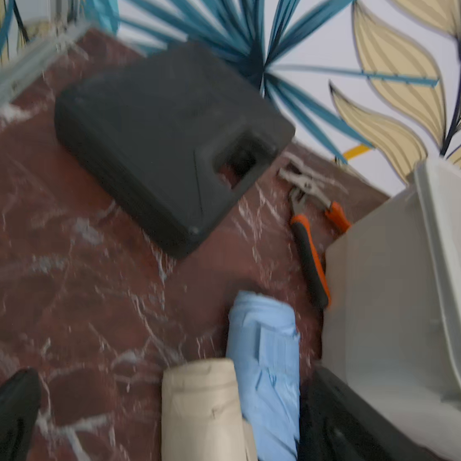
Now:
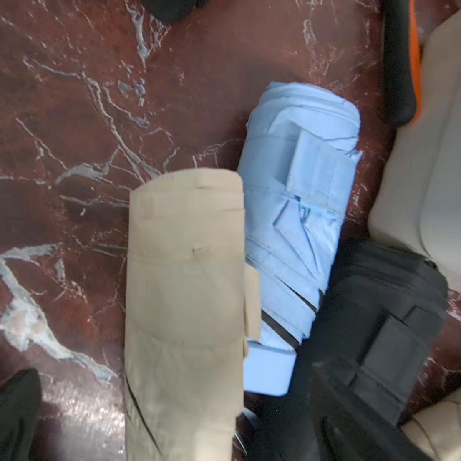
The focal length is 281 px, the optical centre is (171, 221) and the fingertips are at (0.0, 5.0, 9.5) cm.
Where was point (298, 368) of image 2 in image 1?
out of view
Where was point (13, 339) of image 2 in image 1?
out of view
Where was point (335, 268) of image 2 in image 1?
[301, 420]
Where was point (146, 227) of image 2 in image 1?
[177, 400]
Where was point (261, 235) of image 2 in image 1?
[249, 398]
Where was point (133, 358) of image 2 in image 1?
out of view
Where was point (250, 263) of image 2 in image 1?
[245, 420]
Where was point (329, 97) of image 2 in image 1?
[274, 303]
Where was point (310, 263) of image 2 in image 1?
[283, 416]
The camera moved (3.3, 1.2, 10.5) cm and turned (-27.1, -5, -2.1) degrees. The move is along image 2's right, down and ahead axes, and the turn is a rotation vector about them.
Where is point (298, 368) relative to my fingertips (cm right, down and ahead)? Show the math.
In image 1: out of view, so can't triangulate
Estimated depth ≈ 15.5 cm
Right of the camera ≈ 7.0 cm
Down from the camera ≈ 7.6 cm
From the fingertips = (right, down, depth) - fingertips = (7.0, 7.6, 15.5) - (0.0, 5.0, 9.5) = (7.0, 2.6, 6.0) cm
Would the fingertips close on that exact spot? no
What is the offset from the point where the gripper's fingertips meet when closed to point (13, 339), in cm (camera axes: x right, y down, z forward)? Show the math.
In image 1: out of view, so can't triangulate
Estimated depth ≈ 14.4 cm
Right of the camera ≈ -8.1 cm
Down from the camera ≈ 5.7 cm
From the fingertips = (right, down, depth) - fingertips = (-8.1, 5.7, 14.4) - (0.0, 5.0, 9.5) = (-8.1, 0.7, 4.9) cm
Would the fingertips close on that exact spot? no
